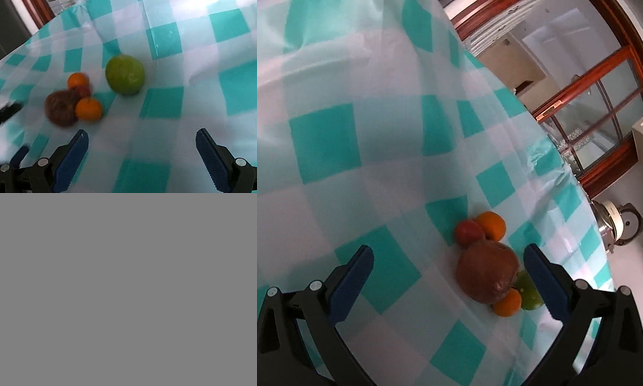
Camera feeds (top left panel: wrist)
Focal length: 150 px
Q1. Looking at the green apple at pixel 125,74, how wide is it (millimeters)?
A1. 62 mm

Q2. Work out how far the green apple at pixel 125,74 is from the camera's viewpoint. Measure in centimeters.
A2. 21 cm

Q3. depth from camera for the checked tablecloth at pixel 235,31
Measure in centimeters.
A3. 18 cm

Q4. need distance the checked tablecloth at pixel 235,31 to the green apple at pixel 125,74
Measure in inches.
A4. 7 in

